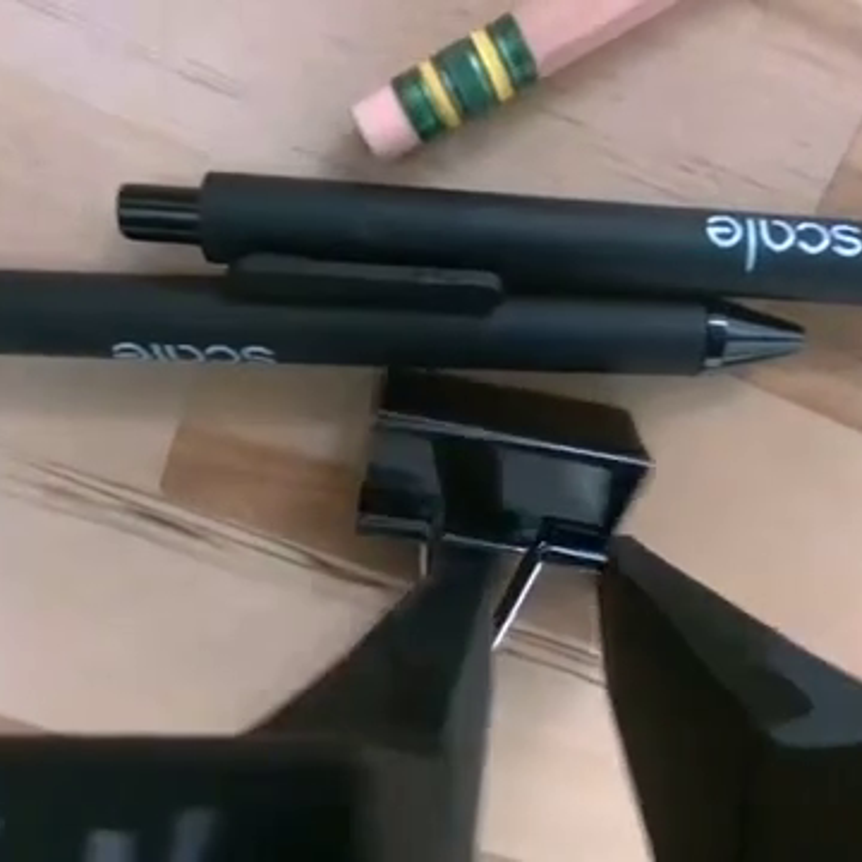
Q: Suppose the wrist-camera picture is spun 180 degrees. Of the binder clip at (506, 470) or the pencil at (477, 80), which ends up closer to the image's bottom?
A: The pencil.
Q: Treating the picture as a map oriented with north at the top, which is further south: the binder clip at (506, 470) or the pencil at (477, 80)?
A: The binder clip.
